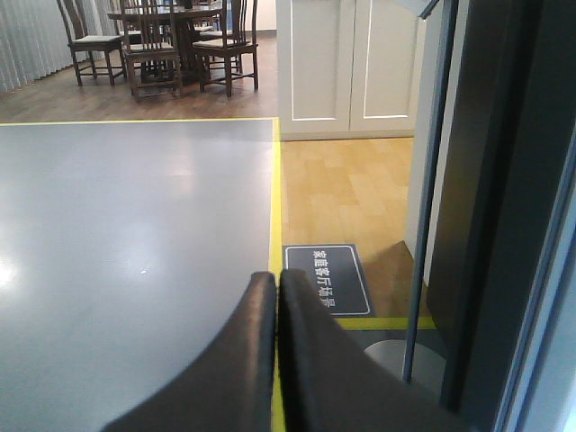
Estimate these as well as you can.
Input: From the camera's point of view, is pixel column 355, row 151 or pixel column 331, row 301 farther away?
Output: Pixel column 355, row 151.
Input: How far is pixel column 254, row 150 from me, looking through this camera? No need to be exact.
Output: 2.9 m.
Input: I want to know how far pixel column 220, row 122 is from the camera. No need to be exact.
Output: 3.5 m.
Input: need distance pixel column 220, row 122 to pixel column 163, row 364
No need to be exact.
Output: 2.4 m.
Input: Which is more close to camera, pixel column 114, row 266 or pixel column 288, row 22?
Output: Pixel column 114, row 266.
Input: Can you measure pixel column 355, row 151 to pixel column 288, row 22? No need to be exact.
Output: 0.9 m.
